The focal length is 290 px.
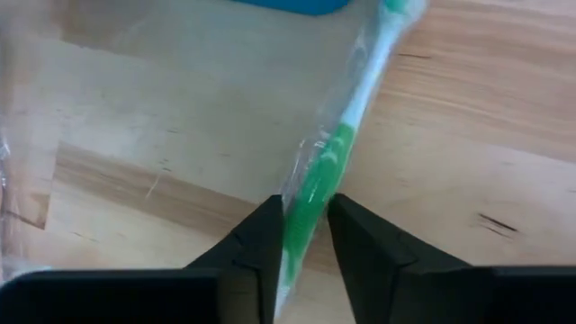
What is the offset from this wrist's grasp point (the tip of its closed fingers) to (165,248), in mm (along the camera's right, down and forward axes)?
(-57, 14, 1)

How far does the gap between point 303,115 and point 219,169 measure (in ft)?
0.117

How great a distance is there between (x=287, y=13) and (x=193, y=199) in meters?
0.072

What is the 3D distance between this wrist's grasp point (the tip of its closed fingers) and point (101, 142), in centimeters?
8.6

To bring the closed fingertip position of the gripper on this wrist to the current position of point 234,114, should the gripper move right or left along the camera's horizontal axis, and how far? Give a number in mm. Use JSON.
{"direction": "left", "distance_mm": 29}

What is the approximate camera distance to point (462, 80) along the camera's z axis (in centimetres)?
9.0

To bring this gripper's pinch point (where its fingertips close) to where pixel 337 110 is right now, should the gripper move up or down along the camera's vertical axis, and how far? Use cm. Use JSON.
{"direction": "up", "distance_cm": 3.6}

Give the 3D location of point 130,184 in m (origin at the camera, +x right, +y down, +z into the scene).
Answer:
(-0.059, 0.009, 0.111)

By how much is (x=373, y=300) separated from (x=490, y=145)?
0.060 meters

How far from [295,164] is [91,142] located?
80mm

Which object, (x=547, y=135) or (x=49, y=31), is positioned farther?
(x=49, y=31)

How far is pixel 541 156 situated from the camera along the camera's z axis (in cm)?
8.8

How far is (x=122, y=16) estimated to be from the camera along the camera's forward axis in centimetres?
10.6

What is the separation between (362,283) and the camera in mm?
78

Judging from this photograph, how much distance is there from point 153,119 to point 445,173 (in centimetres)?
10.2

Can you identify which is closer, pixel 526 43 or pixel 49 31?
pixel 526 43

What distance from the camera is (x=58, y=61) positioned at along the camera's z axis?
111 mm

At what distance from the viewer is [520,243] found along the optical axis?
0.091m

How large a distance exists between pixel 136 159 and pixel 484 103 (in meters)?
0.120

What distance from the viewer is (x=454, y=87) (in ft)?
0.297

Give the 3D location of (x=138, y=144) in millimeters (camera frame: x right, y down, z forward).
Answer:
(-55, -7, 109)

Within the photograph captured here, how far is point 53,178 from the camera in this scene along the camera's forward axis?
11.6 cm

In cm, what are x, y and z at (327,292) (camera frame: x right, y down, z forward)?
(1.4, 4.6, 10.2)

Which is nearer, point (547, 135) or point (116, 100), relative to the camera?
point (547, 135)

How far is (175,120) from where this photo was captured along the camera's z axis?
0.347 ft
